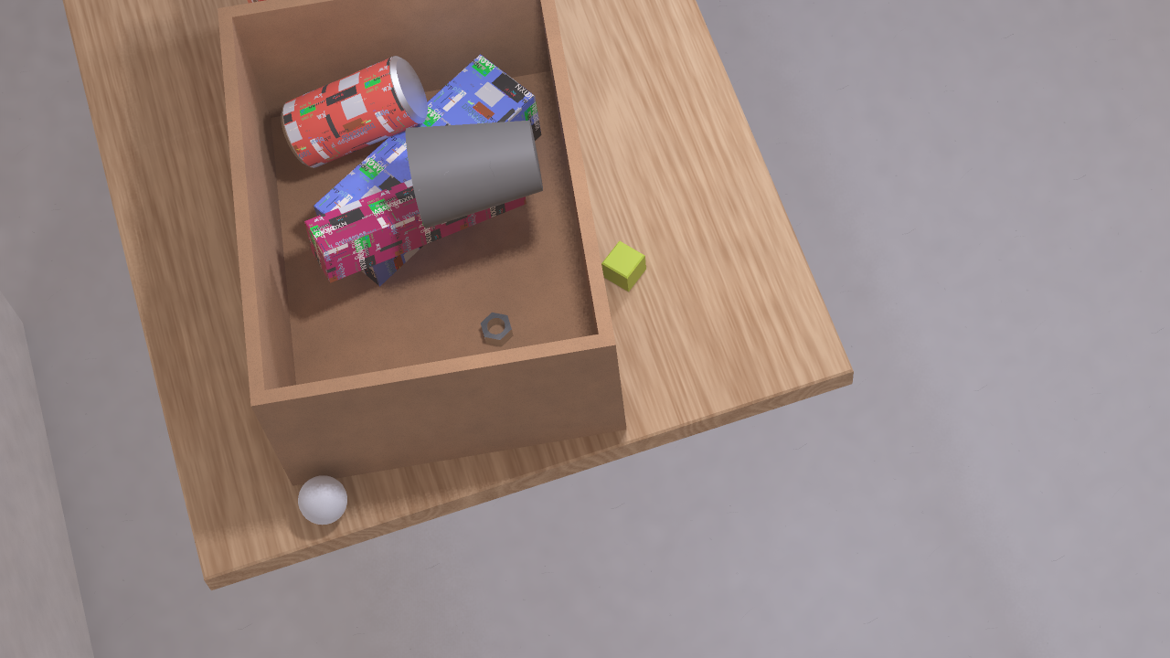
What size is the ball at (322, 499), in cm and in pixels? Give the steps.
True size ≈ 4.1 cm
Edge pixels: (311, 478), (333, 521)
Size in pixels = √((333 - 311)² + (521 - 478)²) = 48 px
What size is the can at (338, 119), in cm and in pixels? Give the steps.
True size ≈ 13.2 cm
Edge pixels: (287, 141), (420, 84)
Size in pixels = √((420 - 287)² + (141 - 84)²) = 145 px
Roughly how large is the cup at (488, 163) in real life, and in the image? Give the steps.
True size ≈ 10.8 cm
Edge pixels: (411, 179), (537, 154)
Size in pixels = √((537 - 411)² + (179 - 154)²) = 128 px
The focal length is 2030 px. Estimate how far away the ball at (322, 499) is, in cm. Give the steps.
Depth = focal length · true size / size in pixels = 2030 · 4.1 / 48 = 173.4 cm
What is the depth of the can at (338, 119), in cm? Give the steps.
Depth = focal length · true size / size in pixels = 2030 · 13.2 / 145 = 184.8 cm
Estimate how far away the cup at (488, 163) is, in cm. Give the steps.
Depth = focal length · true size / size in pixels = 2030 · 10.8 / 128 = 171.3 cm
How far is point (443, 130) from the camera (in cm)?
173.2
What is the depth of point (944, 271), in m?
2.889
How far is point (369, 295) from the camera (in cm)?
187.7
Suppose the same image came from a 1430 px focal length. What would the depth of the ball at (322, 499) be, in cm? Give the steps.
Depth = focal length · true size / size in pixels = 1430 · 4.1 / 48 = 122.1 cm
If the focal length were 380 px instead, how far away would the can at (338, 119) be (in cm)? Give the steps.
Depth = focal length · true size / size in pixels = 380 · 13.2 / 145 = 34.6 cm
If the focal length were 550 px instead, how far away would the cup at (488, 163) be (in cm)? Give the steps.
Depth = focal length · true size / size in pixels = 550 · 10.8 / 128 = 46.4 cm
